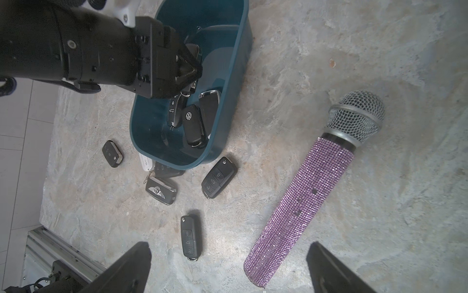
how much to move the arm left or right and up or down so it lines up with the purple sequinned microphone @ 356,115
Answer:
Right by 12.6 cm, up by 4.7 cm
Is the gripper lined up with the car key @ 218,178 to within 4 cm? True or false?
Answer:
False
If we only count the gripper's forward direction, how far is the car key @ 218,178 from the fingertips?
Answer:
15.2 cm
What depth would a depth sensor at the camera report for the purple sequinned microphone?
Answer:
16.1 cm
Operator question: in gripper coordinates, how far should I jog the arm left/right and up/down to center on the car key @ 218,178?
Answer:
Left by 1.7 cm, down by 6.1 cm
